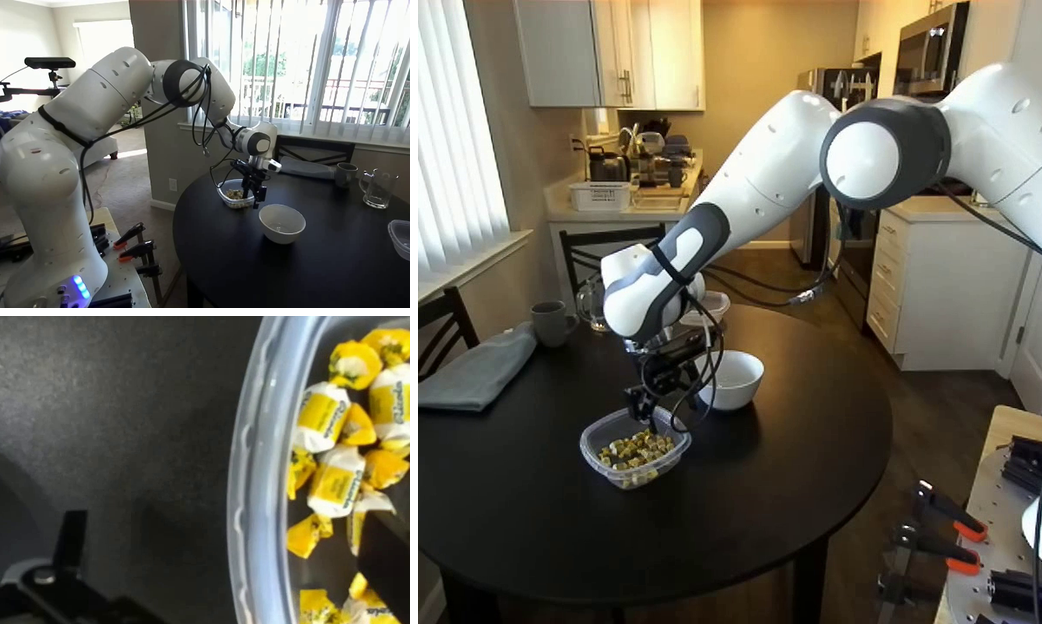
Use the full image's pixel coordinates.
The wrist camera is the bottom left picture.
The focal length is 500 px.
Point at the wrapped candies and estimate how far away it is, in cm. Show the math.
Pixel: (400, 401)
Edges: (391, 329), (403, 446)
Size in pixels = sqrt((403 - 391)^2 + (446 - 329)^2) = 118 px
Physical size: about 4.4 cm
Distance = focal length * physical size / size in pixels = 500 * 4.4 / 118 = 18.6 cm
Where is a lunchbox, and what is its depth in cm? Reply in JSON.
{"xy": [257, 463], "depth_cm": 16.5}
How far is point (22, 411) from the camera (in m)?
0.20
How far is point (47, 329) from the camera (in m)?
0.20
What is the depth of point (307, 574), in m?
0.21
